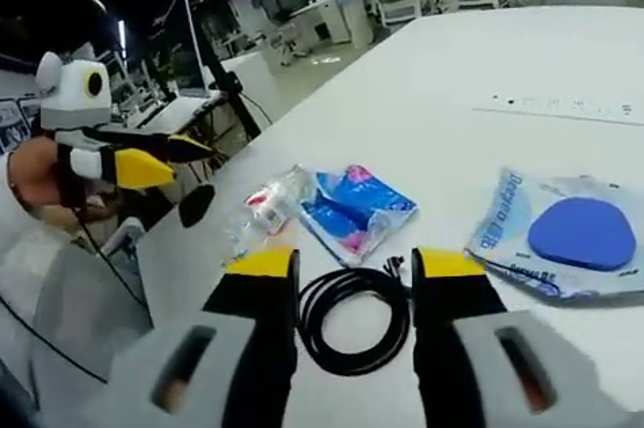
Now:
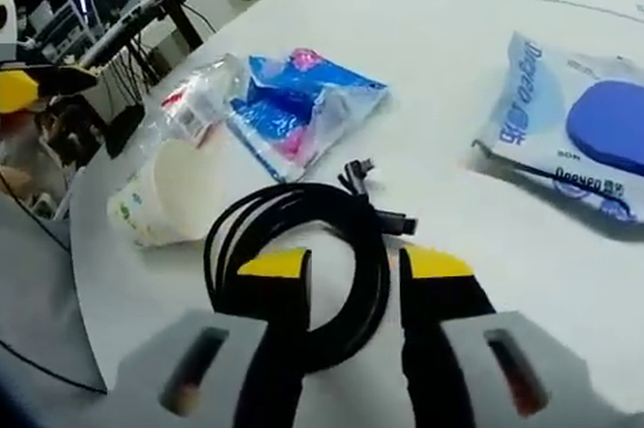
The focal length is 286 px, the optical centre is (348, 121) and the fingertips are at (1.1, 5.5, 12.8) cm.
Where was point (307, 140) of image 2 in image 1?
[364, 241]
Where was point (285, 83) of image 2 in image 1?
[345, 197]
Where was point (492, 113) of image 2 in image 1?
[475, 232]
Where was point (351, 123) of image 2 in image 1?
[390, 230]
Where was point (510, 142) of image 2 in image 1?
[486, 248]
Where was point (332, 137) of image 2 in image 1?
[379, 239]
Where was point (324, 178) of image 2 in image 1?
[373, 265]
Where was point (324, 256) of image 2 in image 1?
[370, 311]
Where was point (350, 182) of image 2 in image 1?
[390, 269]
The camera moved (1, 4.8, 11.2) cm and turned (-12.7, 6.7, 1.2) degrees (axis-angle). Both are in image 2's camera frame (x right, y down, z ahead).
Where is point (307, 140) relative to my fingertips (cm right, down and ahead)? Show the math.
Same point in image 1: (364, 241)
Lens distortion: too large to triangulate
Depth by eye ≈ 18.4 cm
Right of the camera = (x - centre x) · depth / focal length = (307 - 348) · 18.4 / 286 = -2.6 cm
Down from the camera = (y - centre y) · depth / focal length = (140 - 121) · 18.4 / 286 = 1.2 cm
Offset = (right, down, depth) - fingertips = (-2.6, 1.2, 18.4) - (1.1, 5.5, 12.8) = (-3.7, -4.3, 5.6) cm
Between the fingers? no
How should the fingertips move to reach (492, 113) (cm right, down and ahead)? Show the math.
Same point in image 1: (475, 232)
Lens distortion: too large to triangulate
Depth by eye ≈ 14.6 cm
Right of the camera ≈ 8.1 cm
Down from the camera ≈ -0.5 cm
Offset = (right, down, depth) - fingertips = (8.1, -0.5, 14.6) - (1.1, 5.5, 12.8) = (7.0, -6.0, 1.8) cm
Between the fingers? no
